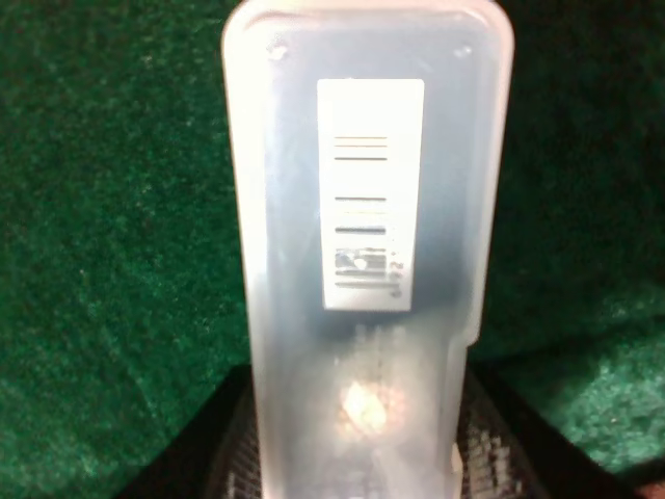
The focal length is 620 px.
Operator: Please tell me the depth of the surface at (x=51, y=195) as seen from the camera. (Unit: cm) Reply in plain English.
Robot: The camera is separated from the surface at (x=51, y=195) by 18.3 cm.
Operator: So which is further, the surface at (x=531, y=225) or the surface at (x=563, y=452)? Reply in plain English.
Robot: Of the surface at (x=531, y=225) and the surface at (x=563, y=452), the one with the larger depth is the surface at (x=531, y=225).
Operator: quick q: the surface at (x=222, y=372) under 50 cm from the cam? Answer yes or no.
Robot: yes
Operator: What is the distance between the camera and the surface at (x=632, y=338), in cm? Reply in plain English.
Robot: The surface at (x=632, y=338) is at a depth of 15.9 cm.
